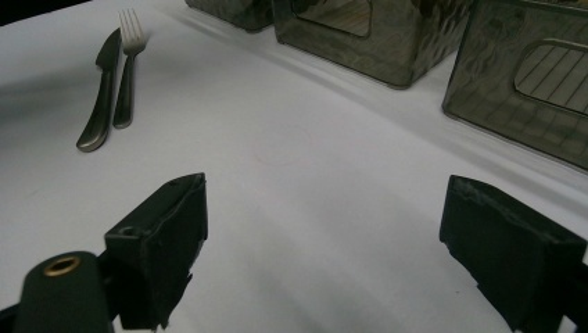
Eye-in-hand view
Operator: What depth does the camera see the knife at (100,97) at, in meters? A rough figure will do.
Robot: 0.26 meters
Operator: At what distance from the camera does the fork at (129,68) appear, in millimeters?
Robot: 294 millimeters
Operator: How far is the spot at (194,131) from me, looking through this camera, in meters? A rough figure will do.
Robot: 0.22 meters
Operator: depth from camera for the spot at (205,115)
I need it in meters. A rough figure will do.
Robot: 0.23 meters
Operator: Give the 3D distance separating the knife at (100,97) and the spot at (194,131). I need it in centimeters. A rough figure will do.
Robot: 10 centimeters
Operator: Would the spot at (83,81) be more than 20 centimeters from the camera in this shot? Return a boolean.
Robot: True
